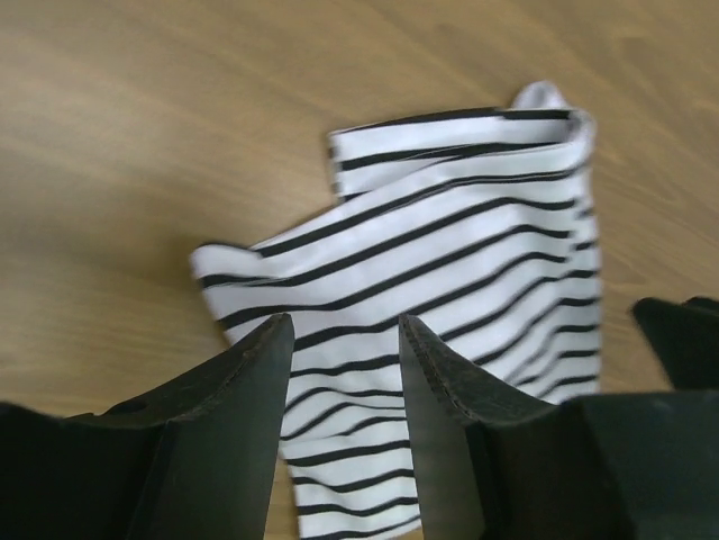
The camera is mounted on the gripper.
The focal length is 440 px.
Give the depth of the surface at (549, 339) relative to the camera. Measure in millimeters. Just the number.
278
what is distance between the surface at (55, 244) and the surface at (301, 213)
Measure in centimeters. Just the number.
10.5
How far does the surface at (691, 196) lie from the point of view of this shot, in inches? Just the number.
14.6
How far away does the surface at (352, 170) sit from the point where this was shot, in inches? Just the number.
8.8
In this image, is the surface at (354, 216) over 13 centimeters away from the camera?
Yes.
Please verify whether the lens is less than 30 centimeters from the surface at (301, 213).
Yes.
